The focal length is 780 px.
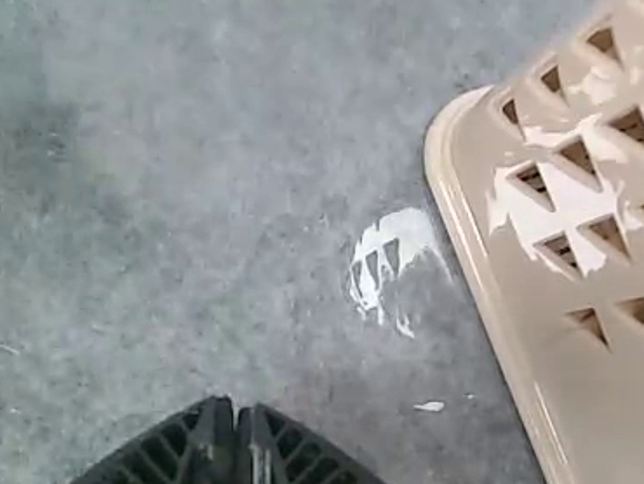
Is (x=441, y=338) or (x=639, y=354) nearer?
(x=639, y=354)

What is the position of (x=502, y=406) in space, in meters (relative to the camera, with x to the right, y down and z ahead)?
(0.044, 0.040, 0.190)

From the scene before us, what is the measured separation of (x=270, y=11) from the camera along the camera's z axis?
0.196 meters

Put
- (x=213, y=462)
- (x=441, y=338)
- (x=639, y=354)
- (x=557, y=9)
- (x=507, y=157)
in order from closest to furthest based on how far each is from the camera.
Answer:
(x=213, y=462), (x=639, y=354), (x=507, y=157), (x=441, y=338), (x=557, y=9)

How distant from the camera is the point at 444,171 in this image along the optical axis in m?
0.191

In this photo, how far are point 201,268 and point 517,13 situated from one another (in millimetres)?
112

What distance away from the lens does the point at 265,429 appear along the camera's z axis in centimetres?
12.2

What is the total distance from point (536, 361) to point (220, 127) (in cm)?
9.1

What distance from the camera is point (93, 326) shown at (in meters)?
0.166

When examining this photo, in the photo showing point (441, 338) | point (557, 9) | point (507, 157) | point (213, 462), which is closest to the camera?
point (213, 462)

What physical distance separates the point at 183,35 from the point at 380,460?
0.359 ft

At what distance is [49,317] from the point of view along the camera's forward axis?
164 mm

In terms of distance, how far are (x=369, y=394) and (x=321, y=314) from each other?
2.2 centimetres

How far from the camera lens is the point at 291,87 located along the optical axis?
193 mm

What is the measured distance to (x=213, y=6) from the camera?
0.631 feet

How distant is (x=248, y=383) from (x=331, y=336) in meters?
0.023

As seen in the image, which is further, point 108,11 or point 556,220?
point 108,11

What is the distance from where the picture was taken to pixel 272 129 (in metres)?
0.189

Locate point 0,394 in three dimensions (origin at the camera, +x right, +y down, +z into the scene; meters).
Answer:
(-0.066, 0.031, 0.158)

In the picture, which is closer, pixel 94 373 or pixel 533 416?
pixel 94 373

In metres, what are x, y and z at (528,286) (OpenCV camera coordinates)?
(0.045, 0.010, 0.174)

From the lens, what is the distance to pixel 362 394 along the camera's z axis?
0.592 ft
